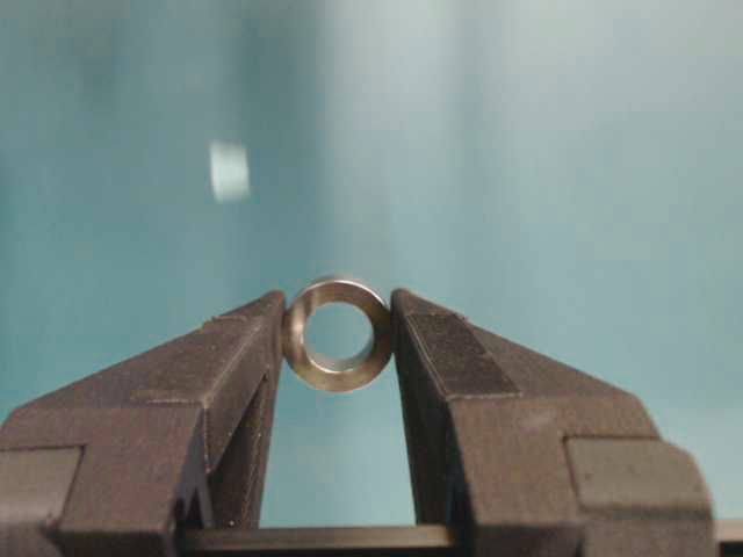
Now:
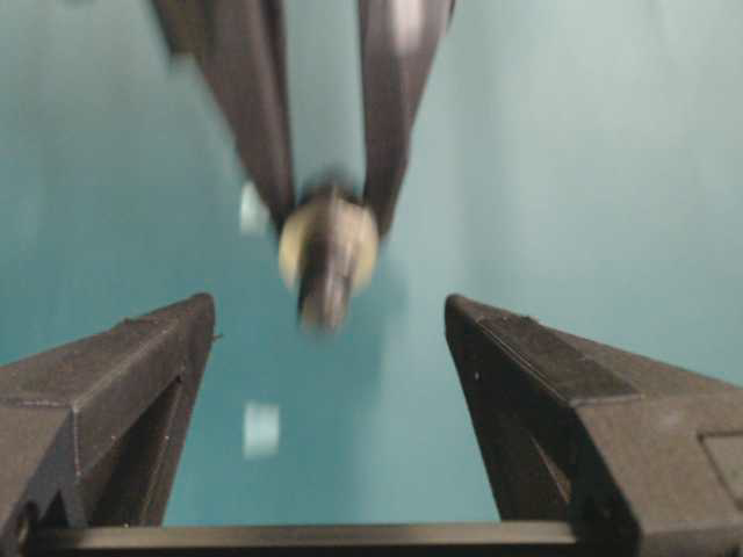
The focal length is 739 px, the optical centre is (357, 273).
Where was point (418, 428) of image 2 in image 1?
[405, 207]
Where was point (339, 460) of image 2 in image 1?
[325, 238]
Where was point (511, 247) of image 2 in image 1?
[503, 23]
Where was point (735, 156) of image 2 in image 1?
out of view
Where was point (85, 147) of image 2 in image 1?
out of view
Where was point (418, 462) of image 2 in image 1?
[405, 239]
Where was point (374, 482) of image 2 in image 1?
[360, 259]
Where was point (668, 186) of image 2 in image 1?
out of view
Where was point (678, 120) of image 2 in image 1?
out of view
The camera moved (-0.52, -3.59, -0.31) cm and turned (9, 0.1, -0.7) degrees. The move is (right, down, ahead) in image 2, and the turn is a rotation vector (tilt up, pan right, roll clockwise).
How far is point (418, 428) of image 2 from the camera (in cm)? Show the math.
Same point in image 1: (405, 207)
Lens distortion: small
Without the rotation = (405, 207) rotated by (-9, -0.1, 0.7) degrees = (404, 324)
Disparity in y = 324 - 428 = -104 px
Pixels from centre = 324 - 273 = 51 px
Depth = (focal length × move down - pixels from centre × move ahead) / disparity = (739 × (-3.59) - 51 × (-0.31)) / (-104) = (-2653.01 - (-15.81)) / (-104) = -2637.2 / (-104) = 25.4 cm
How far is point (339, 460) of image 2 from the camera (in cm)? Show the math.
Same point in image 1: (325, 238)
Lens distortion: small
Without the rotation = (325, 238) rotated by (-9, -0.1, 0.7) degrees = (323, 354)
Disparity in y = 354 - 460 = -106 px
Pixels from centre = 354 - 273 = 81 px
Depth = (focal length × move down - pixels from centre × move ahead) / disparity = (739 × (-3.59) - 81 × (-0.31)) / (-106) = (-2653.01 - (-25.11)) / (-106) = -2627.9 / (-106) = 24.8 cm
